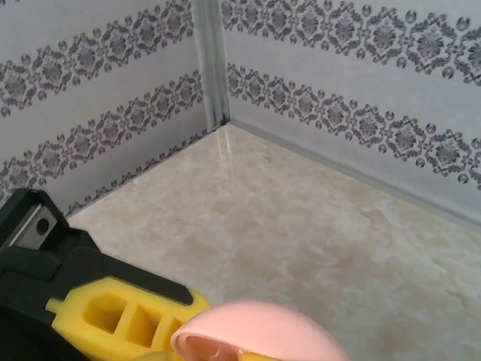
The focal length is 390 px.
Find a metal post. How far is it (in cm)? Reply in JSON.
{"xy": [209, 55], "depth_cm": 75.2}
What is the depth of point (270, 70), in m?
0.685
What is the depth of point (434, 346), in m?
0.407
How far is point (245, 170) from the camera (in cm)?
67.5
